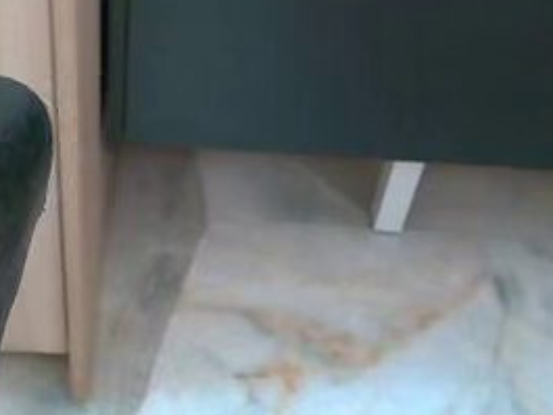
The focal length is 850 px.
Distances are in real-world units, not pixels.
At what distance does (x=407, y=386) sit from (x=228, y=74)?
0.427 metres

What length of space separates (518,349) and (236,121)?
46.8 cm

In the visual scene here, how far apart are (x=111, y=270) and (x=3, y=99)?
96.5 cm

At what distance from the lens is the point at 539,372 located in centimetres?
104.6

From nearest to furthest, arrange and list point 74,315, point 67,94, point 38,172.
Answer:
point 38,172
point 67,94
point 74,315

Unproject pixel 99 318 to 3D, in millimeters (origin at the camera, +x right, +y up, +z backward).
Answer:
(-203, -123, -977)

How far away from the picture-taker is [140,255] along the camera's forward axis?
1065 millimetres

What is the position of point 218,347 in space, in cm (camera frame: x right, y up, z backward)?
(-6.9, -15.7, -99.5)

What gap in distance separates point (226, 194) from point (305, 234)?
121 mm

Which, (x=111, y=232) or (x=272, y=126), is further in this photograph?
(x=111, y=232)

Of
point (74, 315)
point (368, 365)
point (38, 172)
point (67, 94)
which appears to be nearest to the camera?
point (38, 172)

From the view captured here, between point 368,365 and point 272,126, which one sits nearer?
point 272,126

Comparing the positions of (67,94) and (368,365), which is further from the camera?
(368,365)

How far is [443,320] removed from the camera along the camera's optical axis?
1077mm

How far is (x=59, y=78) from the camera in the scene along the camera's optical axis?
592 mm

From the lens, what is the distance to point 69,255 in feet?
2.406

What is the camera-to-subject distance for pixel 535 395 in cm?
102.3

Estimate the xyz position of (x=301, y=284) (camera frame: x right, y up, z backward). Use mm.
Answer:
(29, -93, -1078)

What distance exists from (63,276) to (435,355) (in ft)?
1.582

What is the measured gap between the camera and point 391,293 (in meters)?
1.095

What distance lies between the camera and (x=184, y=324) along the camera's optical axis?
100.9 cm

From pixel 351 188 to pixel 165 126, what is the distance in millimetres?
422

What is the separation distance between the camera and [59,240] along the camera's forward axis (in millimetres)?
721
